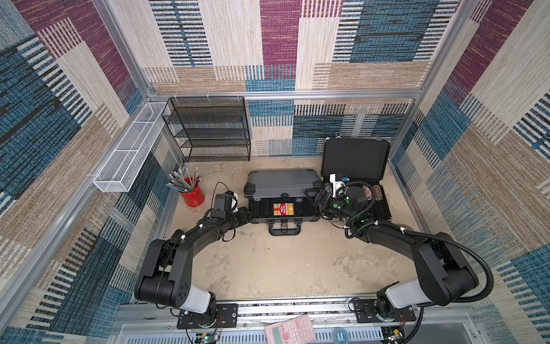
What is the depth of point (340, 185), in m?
0.80
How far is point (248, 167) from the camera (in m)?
1.17
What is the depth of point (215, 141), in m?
1.18
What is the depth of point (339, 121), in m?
1.11
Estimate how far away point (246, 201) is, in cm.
100.7
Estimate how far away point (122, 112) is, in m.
0.80
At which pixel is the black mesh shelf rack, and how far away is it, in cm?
(206, 129), 112.1 cm
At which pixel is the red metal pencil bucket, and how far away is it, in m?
(195, 197), 0.979 m
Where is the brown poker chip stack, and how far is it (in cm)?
(377, 195), 101.3 cm
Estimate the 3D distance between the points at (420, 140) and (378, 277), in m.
0.64
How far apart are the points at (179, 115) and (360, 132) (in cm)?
91.3
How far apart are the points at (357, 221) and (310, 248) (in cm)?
28.0
